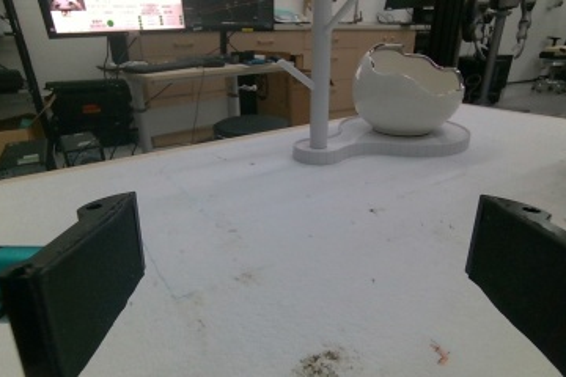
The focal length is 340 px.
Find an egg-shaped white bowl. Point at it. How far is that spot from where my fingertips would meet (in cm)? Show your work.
Where the fingertips would meet: at (299, 211), depth ≈ 11.4 cm
Egg-shaped white bowl: at (407, 90), depth ≈ 38.5 cm
Ahead = object depth − fingertip depth = 38.5 − 11.4 = 27.1 cm
Right of the fingertips ≈ 14.6 cm
Down from the fingertips ≈ -11.9 cm
Straight-line distance = √(ahead² + right² + down²) = √(27.1² + 14.6² + (-11.9)²) = 33.0 cm
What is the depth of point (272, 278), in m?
0.208
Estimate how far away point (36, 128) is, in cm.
222.0
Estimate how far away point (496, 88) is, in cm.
349.8
